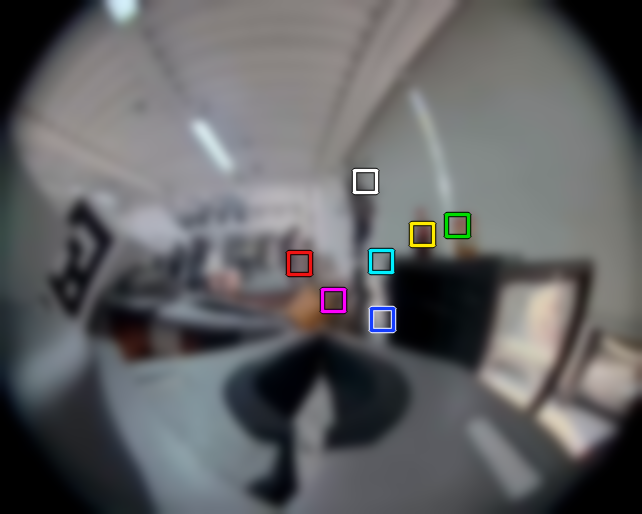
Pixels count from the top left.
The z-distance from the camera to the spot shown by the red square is 381cm.
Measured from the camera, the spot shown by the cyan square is 157cm away.
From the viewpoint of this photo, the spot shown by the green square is 33cm away.
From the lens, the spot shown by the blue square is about 138cm away.
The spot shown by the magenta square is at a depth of 176cm.
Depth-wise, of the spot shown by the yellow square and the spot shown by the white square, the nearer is the spot shown by the yellow square.
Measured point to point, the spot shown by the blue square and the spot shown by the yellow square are 118cm apart.
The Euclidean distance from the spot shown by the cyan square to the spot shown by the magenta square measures 72cm.
